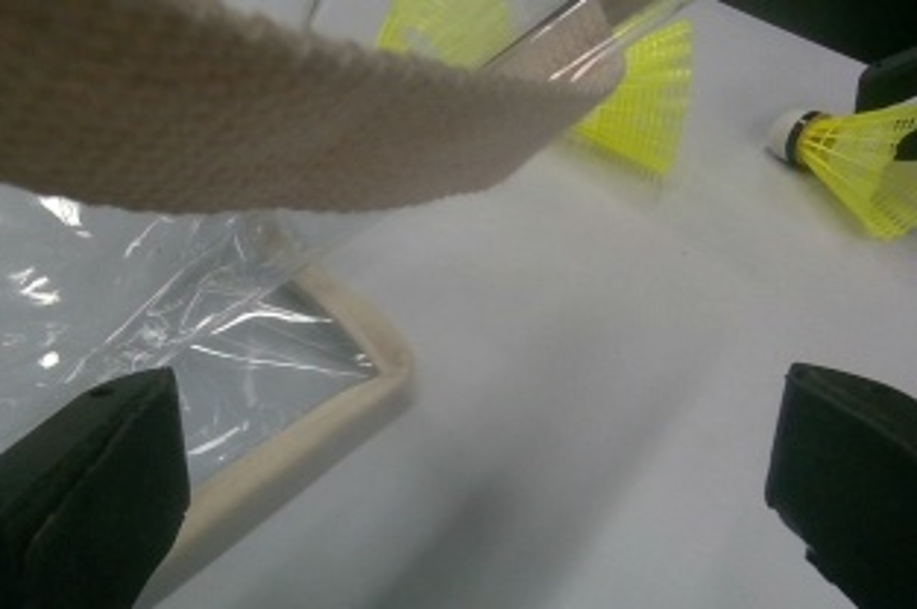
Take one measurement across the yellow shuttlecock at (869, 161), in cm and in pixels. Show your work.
Physical span ≈ 5.9 cm
Edges: (865, 111), (877, 236)
Span in pixels = sqrt((877 - 865)^2 + (236 - 111)^2) = 126 px
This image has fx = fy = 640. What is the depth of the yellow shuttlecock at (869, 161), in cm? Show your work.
Distance from the camera = focal length * physical span / span in pixels = 640 * 5.9 / 126 = 30.0 cm
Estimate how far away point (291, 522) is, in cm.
14.6
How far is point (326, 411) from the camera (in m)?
0.158
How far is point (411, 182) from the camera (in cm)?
7.9
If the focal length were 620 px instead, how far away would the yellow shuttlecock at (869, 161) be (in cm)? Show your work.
Distance from the camera = focal length * physical span / span in pixels = 620 * 5.9 / 126 = 29.0 cm
